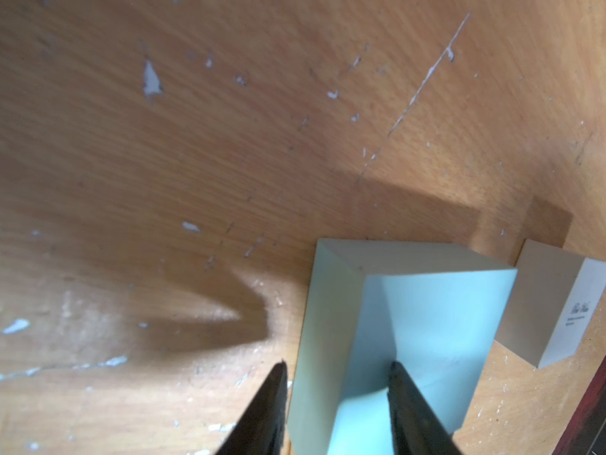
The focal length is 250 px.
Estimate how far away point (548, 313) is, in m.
0.181
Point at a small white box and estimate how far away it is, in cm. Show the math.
Position in the image: (561, 281)
Edges: (525, 360), (570, 252)
Size in the image = sqrt((570 - 525)**2 + (360 - 252)**2) = 117 px
True size ~ 8.0 cm
Distance = focal length * true size / size in the image = 250 * 8.0 / 117 = 17.1 cm
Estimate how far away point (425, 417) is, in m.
0.071
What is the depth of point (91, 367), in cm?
8.0
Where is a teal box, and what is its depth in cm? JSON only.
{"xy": [410, 302], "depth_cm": 8.8}
